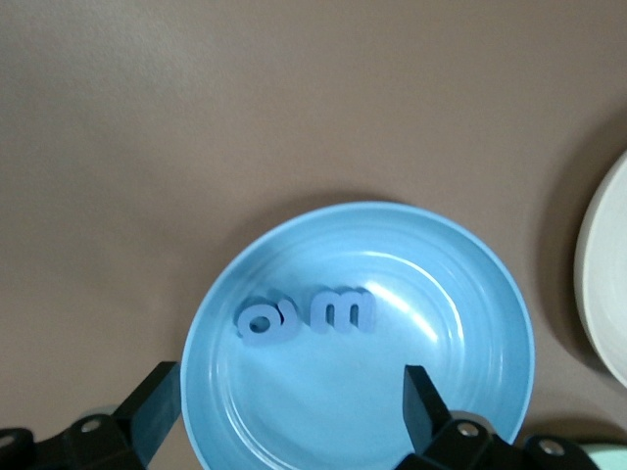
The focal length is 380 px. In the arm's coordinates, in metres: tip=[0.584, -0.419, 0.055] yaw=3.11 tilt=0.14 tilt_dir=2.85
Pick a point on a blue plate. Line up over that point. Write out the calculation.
Blue plate: pixel (306, 399)
Going straight down, the gripper lands at: (286, 339)
Gap right in the image ≈ 0.010 m
Gap up in the image ≈ -0.039 m
Image right, in the arm's axes = (cos(yaw), sin(yaw)) = (cos(3.11), sin(3.11)) = (-1.000, 0.032)
Image up, in the arm's axes = (-sin(yaw), cos(yaw)) = (-0.032, -1.000)
Move = gap right * image right + gap up * image up = 0.010 * (-1.000, 0.032) + (-0.039) * (-0.032, -1.000) = (-0.009, 0.039) m
Target = tip + move = (0.584, -0.419) + (-0.009, 0.039) = (0.575, -0.380) m
Length of the move = sqrt((-0.009)^2 + 0.039^2) = 0.040 m
Lined up before the move (within 0.02 m)? 0.040 >= 0.02, so no
